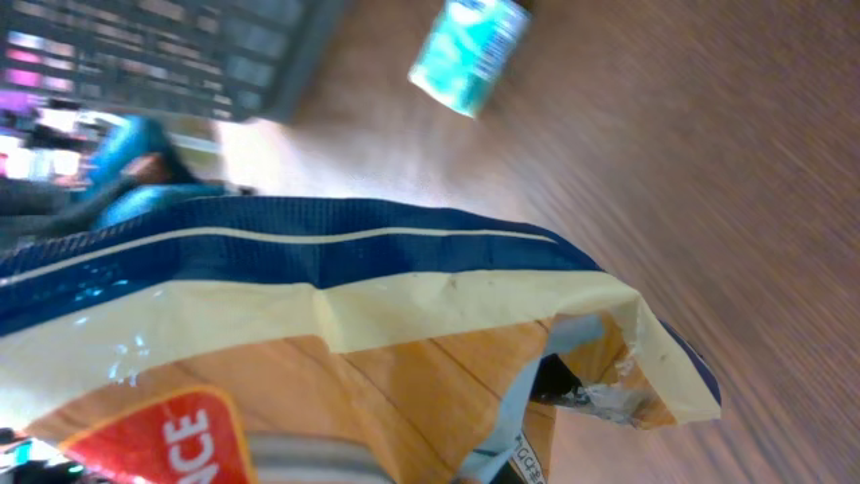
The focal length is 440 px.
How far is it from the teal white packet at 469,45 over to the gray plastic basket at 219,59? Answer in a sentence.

Going straight from the teal white packet at 469,45 to the gray plastic basket at 219,59 covers 28.5 cm.

